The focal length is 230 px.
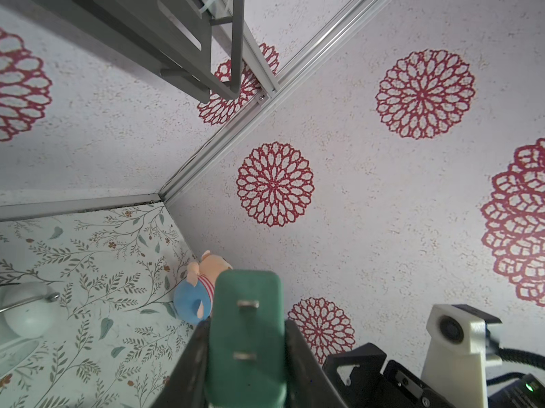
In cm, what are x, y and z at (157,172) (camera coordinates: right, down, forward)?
(-28.7, -7.4, 54.4)

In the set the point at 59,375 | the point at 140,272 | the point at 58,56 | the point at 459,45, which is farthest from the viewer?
the point at 459,45

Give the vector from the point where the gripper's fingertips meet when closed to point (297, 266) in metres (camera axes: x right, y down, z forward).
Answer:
(0.071, 0.104, 0.516)

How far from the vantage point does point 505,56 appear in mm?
478

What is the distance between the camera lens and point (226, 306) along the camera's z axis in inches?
3.20

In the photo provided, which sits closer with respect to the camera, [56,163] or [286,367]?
[286,367]

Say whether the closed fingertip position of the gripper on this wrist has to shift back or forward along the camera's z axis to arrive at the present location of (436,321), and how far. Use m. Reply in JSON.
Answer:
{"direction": "forward", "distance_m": 0.133}

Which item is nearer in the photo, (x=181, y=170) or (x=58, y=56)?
(x=58, y=56)

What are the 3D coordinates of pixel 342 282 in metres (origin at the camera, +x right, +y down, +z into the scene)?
(0.168, 0.183, 0.586)

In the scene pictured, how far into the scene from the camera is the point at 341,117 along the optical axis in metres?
0.557

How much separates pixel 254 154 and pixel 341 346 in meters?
0.517

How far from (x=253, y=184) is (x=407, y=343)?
50.8cm

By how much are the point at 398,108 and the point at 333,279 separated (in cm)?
39.8

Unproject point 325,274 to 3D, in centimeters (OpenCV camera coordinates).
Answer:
(13.0, 16.6, 59.4)

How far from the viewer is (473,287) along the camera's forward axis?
20.38 inches

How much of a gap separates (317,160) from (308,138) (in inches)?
2.26

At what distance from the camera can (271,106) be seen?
58.5 cm

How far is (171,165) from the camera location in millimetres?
572

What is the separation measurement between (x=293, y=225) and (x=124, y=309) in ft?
1.325

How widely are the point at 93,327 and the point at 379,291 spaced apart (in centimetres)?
57.3

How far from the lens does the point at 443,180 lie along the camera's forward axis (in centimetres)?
51.9

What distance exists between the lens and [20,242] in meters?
0.298

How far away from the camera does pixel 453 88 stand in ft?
1.645

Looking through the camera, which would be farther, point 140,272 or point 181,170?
point 181,170

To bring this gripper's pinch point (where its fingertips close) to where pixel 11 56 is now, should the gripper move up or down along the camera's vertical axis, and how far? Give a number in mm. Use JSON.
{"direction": "up", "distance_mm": 185}

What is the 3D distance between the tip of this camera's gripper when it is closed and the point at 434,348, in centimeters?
22.9

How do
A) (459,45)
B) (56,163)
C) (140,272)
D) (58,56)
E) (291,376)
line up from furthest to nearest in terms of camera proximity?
1. (459,45)
2. (140,272)
3. (56,163)
4. (58,56)
5. (291,376)
